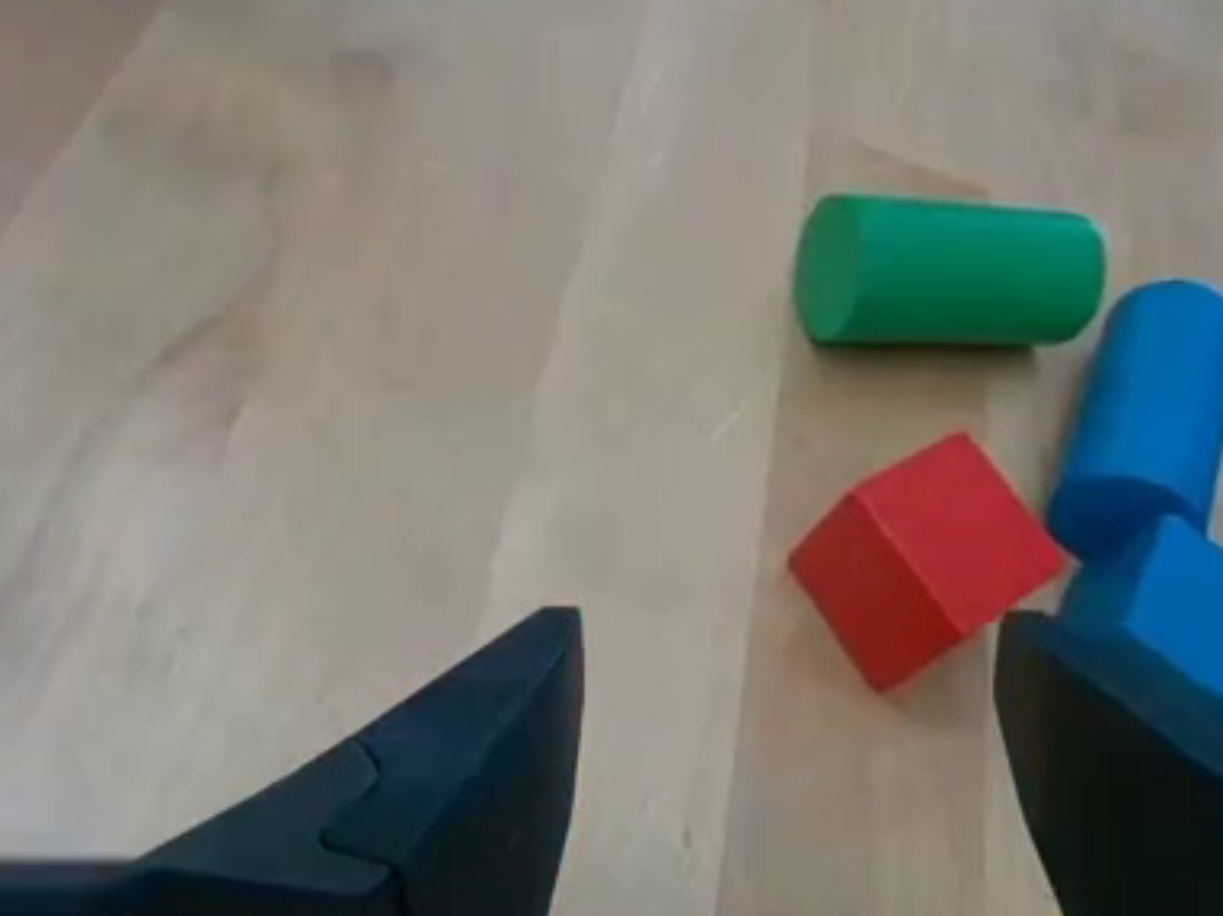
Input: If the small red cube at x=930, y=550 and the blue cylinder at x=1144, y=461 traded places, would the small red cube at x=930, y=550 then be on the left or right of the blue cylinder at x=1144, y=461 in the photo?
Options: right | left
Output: right
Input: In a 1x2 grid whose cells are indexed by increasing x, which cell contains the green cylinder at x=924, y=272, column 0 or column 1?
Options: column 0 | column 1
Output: column 1
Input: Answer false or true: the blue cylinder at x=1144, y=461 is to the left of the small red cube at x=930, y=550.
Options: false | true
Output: false
